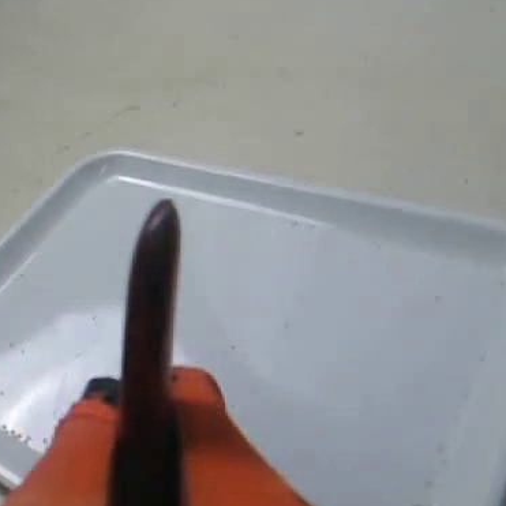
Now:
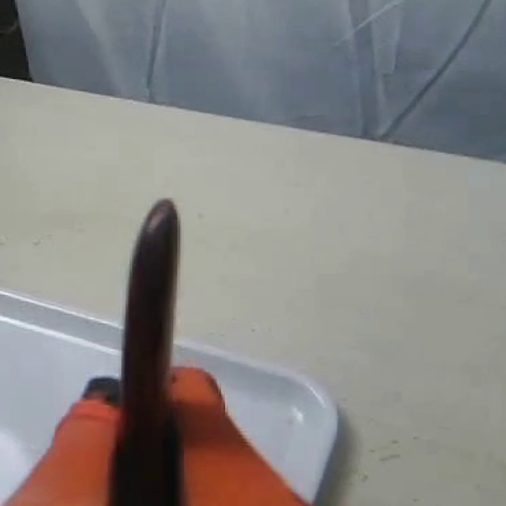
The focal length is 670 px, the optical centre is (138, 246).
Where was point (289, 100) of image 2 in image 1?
out of view
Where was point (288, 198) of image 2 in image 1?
[481, 28]
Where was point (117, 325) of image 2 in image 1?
[276, 182]
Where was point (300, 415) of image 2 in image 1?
out of view
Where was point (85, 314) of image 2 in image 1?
[237, 172]
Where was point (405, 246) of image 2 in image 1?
out of view
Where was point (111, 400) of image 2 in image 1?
on the gripper
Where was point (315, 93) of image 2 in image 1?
out of view
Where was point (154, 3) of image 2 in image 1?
out of view
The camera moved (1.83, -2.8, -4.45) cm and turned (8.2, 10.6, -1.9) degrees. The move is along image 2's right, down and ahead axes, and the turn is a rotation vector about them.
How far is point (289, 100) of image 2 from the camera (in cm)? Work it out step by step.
In image 1: out of view, so can't triangulate
Depth ~ 72.4 cm
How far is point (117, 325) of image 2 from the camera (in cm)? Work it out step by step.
In image 1: (276, 182)
Lens distortion: small
Without the rotation = (276, 182) rotated by (-8.2, -10.6, 1.9) degrees = (150, 281)
Disparity in y = 281 - 325 = -44 px
Pixels from centre = 281 - 246 = 35 px
Depth = (focal length * move down - pixels from centre * move ahead) / disparity = (670 * (-2.8) - 35 * (-4.45)) / (-44) = (-1876 - (-155.75)) / (-44) = -1720.25 / (-44) = 39.1 cm
